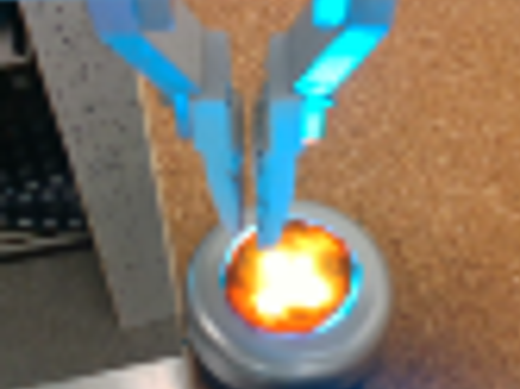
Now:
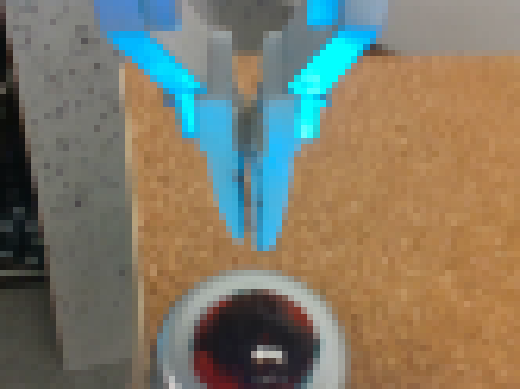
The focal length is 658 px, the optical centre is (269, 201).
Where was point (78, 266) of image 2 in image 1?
[120, 227]
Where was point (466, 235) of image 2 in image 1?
[510, 144]
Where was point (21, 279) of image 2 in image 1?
[69, 245]
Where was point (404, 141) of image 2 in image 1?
[434, 52]
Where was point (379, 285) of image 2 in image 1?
[419, 206]
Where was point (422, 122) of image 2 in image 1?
[453, 29]
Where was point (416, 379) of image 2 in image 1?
[467, 299]
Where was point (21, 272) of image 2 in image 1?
[68, 239]
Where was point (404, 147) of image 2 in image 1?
[434, 58]
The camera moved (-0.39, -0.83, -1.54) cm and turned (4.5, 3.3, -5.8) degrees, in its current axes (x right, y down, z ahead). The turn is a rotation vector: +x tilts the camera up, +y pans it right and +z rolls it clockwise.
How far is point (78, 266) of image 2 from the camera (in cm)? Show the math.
In image 1: (120, 227)
Lens distortion: small
Corrected for the turn = (120, 227) rotated by (-4.5, -3.3, 5.8) degrees = (74, 262)
Disparity in x = 74 − 78 = -4 px, too small to triangulate
Depth ≈ 128.4 cm
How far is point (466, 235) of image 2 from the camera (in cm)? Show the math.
In image 1: (510, 144)
Lens distortion: small
Corrected for the turn = (510, 144) rotated by (-4.5, -3.3, 5.8) degrees = (469, 219)
Disparity in y = 219 − 235 = -16 px
Pixels from centre = 219 − 201 = 18 px
Depth = (focal length × move down − pixels from centre × move ahead) ÷ disparity = (658 × (-0.83) − 18 × (-1.54)) ÷ (-16) = (-546.14 − (-27.72)) ÷ (-16) = -518.42 ÷ (-16) = 32.4 cm
